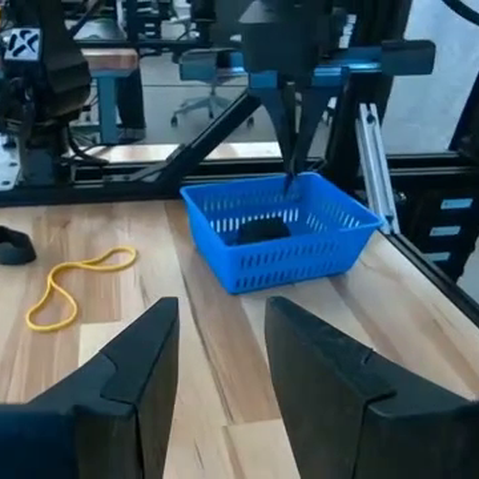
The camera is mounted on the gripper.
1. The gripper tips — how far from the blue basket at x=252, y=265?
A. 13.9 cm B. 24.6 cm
B
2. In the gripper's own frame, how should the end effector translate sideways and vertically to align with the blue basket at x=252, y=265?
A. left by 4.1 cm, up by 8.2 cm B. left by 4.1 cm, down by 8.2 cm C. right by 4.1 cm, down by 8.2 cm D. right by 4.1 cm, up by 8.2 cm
C
